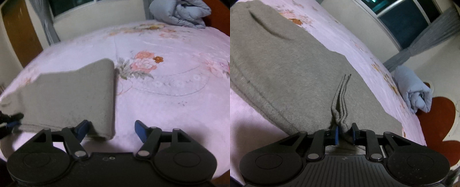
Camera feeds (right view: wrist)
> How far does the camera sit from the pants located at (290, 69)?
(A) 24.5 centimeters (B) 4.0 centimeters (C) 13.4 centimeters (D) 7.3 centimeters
C
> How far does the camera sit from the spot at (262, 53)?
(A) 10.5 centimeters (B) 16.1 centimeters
A
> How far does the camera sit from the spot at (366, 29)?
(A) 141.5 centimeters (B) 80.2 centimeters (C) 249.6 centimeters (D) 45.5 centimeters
A
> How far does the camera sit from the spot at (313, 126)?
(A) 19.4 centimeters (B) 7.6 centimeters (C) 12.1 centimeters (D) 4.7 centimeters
C
